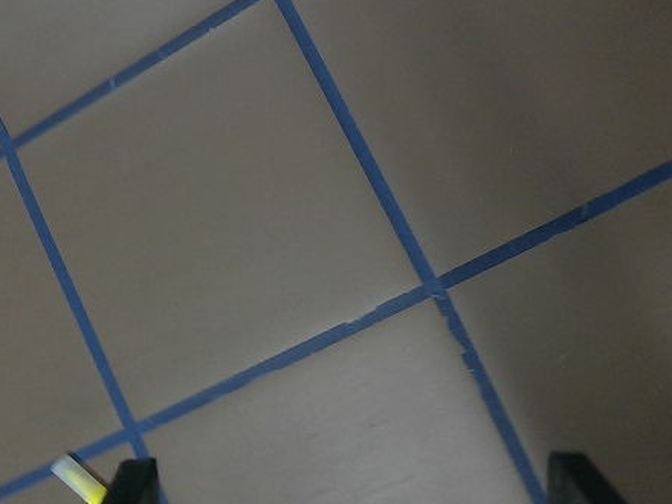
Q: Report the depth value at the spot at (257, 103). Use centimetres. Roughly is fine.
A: 49 centimetres
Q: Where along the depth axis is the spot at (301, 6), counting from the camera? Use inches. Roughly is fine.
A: 19 inches
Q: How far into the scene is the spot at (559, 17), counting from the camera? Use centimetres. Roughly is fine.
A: 46 centimetres
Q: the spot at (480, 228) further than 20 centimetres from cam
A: yes
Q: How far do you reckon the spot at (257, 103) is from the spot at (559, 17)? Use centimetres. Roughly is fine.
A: 21 centimetres
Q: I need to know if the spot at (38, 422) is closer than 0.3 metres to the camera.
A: no
